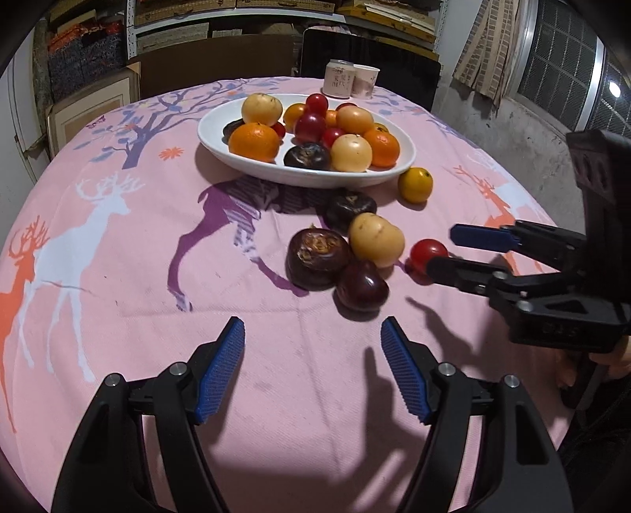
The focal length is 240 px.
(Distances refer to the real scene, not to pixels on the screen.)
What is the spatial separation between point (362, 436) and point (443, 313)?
0.103 meters

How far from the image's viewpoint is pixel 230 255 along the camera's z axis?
0.165 m

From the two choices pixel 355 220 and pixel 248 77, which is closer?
pixel 355 220

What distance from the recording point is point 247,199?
0.200 metres

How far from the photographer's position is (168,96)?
0.399 metres

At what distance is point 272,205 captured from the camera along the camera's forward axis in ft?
0.656

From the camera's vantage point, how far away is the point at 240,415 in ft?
0.337

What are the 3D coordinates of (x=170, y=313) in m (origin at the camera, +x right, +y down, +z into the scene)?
(-0.088, 0.033, 0.131)

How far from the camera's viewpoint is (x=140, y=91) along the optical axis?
30.59 inches

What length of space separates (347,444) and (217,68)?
4.720ft

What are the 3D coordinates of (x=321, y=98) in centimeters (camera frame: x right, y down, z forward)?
(1.1, -19.0, 24.0)

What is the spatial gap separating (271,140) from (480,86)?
156.3 cm

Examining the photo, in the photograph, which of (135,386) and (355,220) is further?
(355,220)

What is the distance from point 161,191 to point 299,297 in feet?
0.574

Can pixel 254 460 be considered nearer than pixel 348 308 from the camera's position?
Yes

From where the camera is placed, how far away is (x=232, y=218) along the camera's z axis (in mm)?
188

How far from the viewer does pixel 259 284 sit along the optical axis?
0.154 meters
